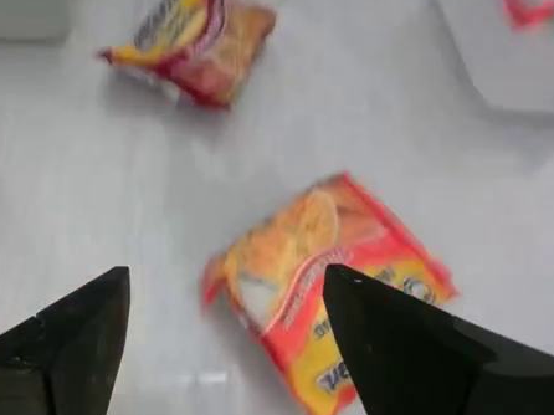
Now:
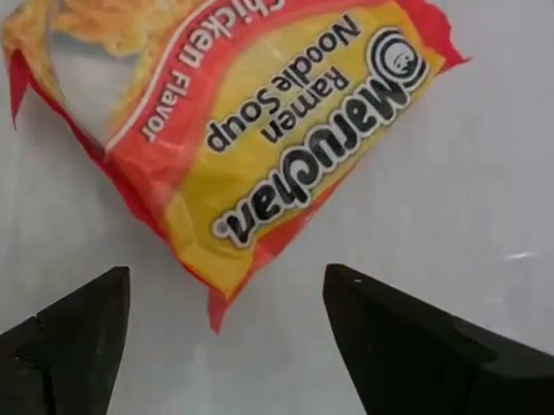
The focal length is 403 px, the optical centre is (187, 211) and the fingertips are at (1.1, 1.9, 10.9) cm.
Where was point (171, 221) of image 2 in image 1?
[294, 373]
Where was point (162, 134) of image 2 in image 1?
[291, 326]
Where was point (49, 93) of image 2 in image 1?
[238, 301]
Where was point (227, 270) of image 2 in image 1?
[324, 406]
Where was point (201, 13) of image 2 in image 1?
[310, 261]
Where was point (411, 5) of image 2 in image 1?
[426, 260]
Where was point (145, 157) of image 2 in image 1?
[284, 337]
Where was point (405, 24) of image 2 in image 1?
[423, 271]
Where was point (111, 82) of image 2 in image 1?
[267, 297]
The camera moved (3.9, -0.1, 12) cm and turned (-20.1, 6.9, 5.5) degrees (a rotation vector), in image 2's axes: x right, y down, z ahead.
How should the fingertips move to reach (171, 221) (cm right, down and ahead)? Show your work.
In image 1: (294, 373)
Lens distortion: small
With the camera's turn undone = (294, 373) rotated by (20.1, -6.9, -5.5) degrees = (245, 214)
Disparity in x = 245 - 171 = 74 px
Pixels from centre = 245 - 187 = 58 px
Depth = (focal length * move right - pixels from centre * move ahead) / disparity = (403 * 3.9 - 58 * 12) / 74 = (1571.7 - 696) / 74 = 875.7 / 74 = 11.8 cm
Right of the camera = (x - centre x) * depth / focal length = (171 - 187) * 11.8 / 403 = -0.5 cm
Down from the camera = (y - centre y) * depth / focal length = (221 - 211) * 11.8 / 403 = 0.3 cm
From the fingertips = (right, down, depth) - fingertips = (-0.5, 0.3, 11.8) - (1.1, 1.9, 10.9) = (-1.6, -1.6, 0.9) cm
Would the fingertips close on that exact spot? maybe
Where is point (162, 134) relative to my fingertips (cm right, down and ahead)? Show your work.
In image 1: (291, 326)
Lens distortion: small
With the camera's turn undone = (291, 326) rotated by (20.1, -6.9, -5.5) degrees = (241, 173)
Disparity in x = 241 - 162 = 79 px
Pixels from centre = 241 - 187 = 54 px
Depth = (focal length * move right - pixels from centre * move ahead) / disparity = (403 * 3.9 - 54 * 12) / 79 = (1571.7 - 648) / 79 = 923.7 / 79 = 11.7 cm
Right of the camera = (x - centre x) * depth / focal length = (162 - 187) * 11.7 / 403 = -0.7 cm
Down from the camera = (y - centre y) * depth / focal length = (134 - 211) * 11.7 / 403 = -2.2 cm
From the fingertips = (right, down, depth) - fingertips = (-0.7, -2.2, 11.7) - (1.1, 1.9, 10.9) = (-1.8, -4.1, 0.8) cm
Would the fingertips close on that exact spot? no
